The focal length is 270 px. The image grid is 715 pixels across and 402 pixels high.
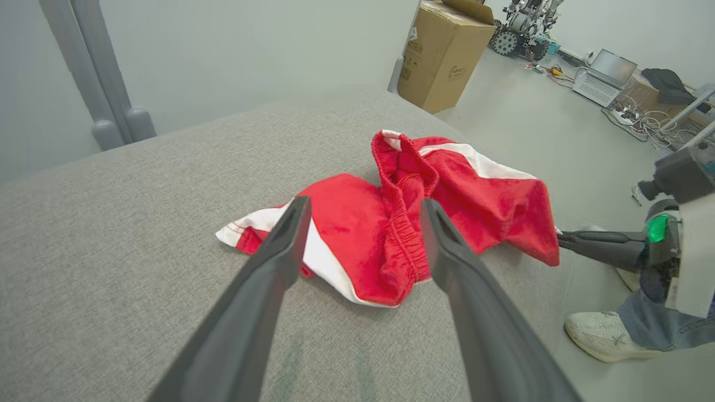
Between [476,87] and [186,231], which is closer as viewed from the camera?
[186,231]

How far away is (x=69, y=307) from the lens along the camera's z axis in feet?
0.527

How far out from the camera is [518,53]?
2.315 metres

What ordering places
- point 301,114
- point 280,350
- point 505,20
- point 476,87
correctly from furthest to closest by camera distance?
point 505,20, point 476,87, point 301,114, point 280,350

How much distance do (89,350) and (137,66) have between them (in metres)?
0.464

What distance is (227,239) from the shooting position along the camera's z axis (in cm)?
21.0

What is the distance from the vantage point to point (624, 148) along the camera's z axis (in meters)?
1.528

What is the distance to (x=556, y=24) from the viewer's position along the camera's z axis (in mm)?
2447

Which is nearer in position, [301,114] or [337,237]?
[337,237]

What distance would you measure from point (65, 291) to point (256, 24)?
1.818ft

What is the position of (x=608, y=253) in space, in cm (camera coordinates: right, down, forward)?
(21.1, 5.3, 21.9)

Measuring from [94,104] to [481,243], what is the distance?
602 millimetres

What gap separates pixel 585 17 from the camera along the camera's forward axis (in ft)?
7.528

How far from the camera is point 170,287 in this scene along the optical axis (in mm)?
185

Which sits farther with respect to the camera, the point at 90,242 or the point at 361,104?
the point at 361,104

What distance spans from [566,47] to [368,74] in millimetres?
2662

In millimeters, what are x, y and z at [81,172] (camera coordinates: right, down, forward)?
(-252, -18, 234)

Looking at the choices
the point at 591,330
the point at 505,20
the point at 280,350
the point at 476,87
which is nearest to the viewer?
the point at 280,350

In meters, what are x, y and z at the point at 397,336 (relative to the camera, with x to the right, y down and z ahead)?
(0.030, 0.110, 0.203)

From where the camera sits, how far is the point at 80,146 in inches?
17.32

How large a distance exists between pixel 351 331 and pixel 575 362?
0.663 metres

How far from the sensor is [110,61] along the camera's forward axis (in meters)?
0.401

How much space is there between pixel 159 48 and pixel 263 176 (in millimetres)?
366
